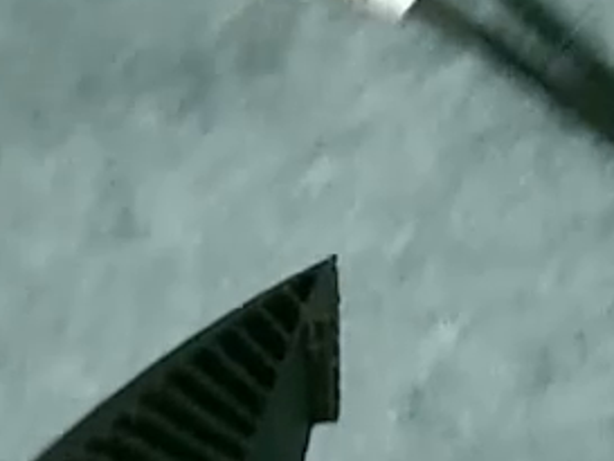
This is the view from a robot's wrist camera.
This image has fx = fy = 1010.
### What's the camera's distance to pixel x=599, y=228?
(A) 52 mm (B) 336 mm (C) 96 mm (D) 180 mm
(D) 180 mm

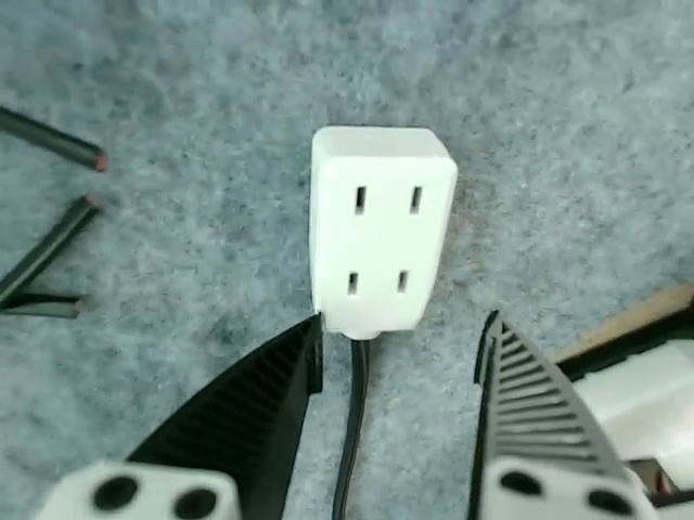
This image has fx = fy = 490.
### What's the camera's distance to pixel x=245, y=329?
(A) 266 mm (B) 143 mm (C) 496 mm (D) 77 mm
(B) 143 mm

